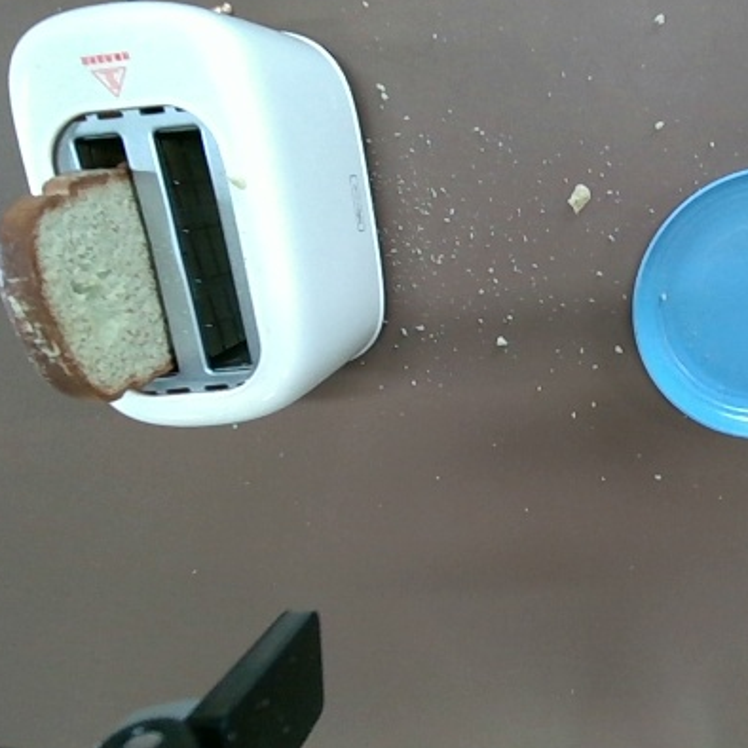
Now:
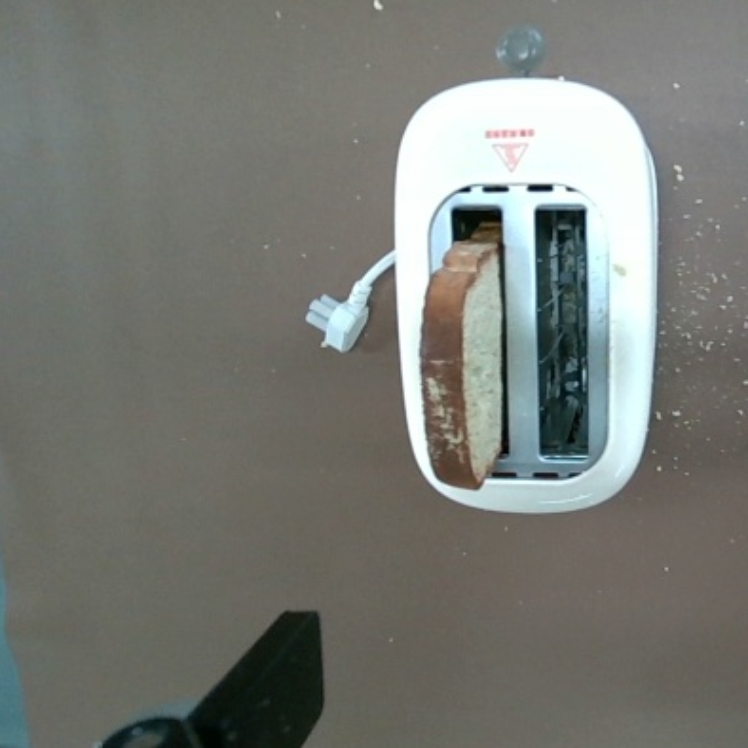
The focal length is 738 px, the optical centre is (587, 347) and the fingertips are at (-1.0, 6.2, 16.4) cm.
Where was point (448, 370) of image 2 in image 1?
[25, 287]
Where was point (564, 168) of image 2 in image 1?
[168, 88]
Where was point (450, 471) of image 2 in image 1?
[66, 385]
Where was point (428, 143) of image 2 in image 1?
[29, 74]
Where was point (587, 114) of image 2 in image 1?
[182, 32]
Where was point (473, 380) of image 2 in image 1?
[80, 298]
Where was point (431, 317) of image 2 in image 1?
[4, 239]
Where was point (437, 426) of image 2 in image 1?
[31, 341]
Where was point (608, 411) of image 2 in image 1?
[255, 319]
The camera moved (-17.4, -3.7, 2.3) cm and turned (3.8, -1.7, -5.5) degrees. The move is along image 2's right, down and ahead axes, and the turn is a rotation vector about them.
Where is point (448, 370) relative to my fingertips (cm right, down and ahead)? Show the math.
Match in image 1: (25, 287)
Lens distortion: small
Corrected for the turn = (25, 287) rotated by (-3.8, 1.7, 5.5) degrees = (67, 286)
Disparity in x = 67 - 448 = -381 px
Pixels from centre = 67 - 587 = -520 px
Depth = (focal length * move right - pixels from centre * move ahead) / disparity = (738 * (-17.4) - (-520) * 2.3) / (-381) = (-12841.2 - (-1196)) / (-381) = -11645.2 / (-381) = 30.6 cm
Right of the camera = (x - centre x) * depth / focal length = (448 - 587) * 30.6 / 738 = -5.8 cm
Down from the camera = (y - centre y) * depth / focal length = (370 - 347) * 30.6 / 738 = 1.0 cm
From the fingertips = (right, down, depth) - fingertips = (-5.8, 1.0, 30.6) - (-1.0, 6.2, 16.4) = (-4.8, -5.2, 14.2) cm
Between the fingers? no
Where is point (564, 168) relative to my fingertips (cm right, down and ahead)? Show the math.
Match in image 1: (168, 88)
Lens distortion: small
Corrected for the turn = (168, 88) rotated by (-3.8, 1.7, 5.5) degrees = (229, 109)
Disparity in x = 229 - 564 = -335 px
Pixels from centre = 229 - 587 = -358 px
Depth = (focal length * move right - pixels from centre * move ahead) / disparity = (738 * (-17.4) - (-358) * 2.3) / (-335) = (-12841.2 - (-823.4)) / (-335) = -12017.8 / (-335) = 35.9 cm
Right of the camera = (x - centre x) * depth / focal length = (564 - 587) * 35.9 / 738 = -1.1 cm
Down from the camera = (y - centre y) * depth / focal length = (168 - 347) * 35.9 / 738 = -8.7 cm
From the fingertips = (right, down, depth) - fingertips = (-1.1, -8.7, 35.9) - (-1.0, 6.2, 16.4) = (-0.1, -14.9, 19.5) cm
Between the fingers? no
